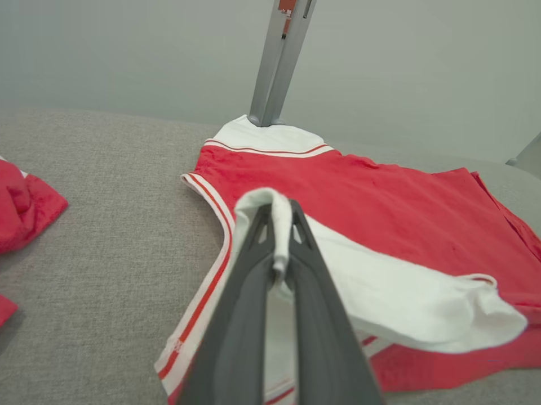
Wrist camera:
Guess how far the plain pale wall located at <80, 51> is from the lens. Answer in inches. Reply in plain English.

The camera is 19.4 inches from the plain pale wall located at <80, 51>.

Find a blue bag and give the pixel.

I'd need a view that shows the blue bag, and this one doesn't.

